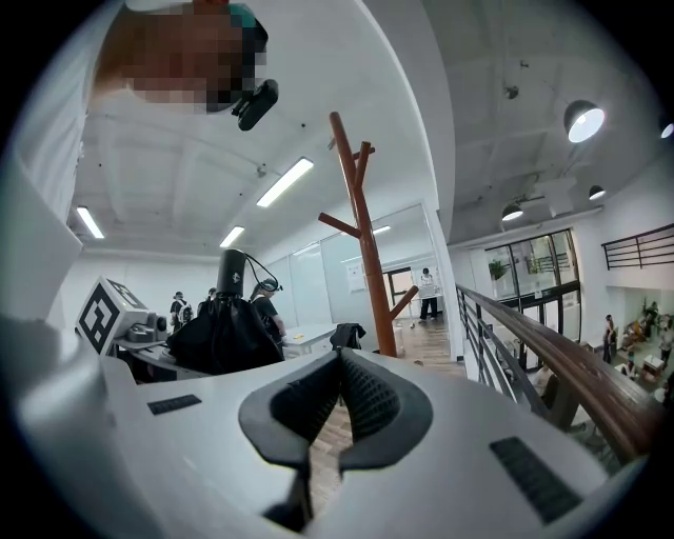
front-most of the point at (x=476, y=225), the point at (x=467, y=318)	point at (x=467, y=318)
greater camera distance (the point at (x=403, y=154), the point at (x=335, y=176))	point at (x=335, y=176)
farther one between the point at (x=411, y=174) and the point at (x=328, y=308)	point at (x=328, y=308)
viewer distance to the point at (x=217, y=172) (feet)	7
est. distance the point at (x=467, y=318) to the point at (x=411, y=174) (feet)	8
